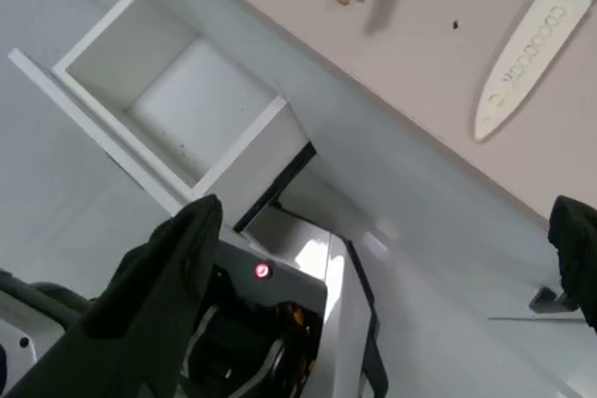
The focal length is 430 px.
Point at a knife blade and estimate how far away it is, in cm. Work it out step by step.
Location: (532, 54)
Endpoints: (508, 40), (547, 66)
Span in the image = √((547 − 508)² + (66 − 40)²) = 47 px
True span ≈ 2.7 cm
Distance from the camera = focal length × true span ÷ span in the image = 430 × 2.7 ÷ 47 = 24.7 cm
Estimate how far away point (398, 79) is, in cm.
25.9
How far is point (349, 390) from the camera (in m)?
0.750
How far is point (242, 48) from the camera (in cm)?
45.5
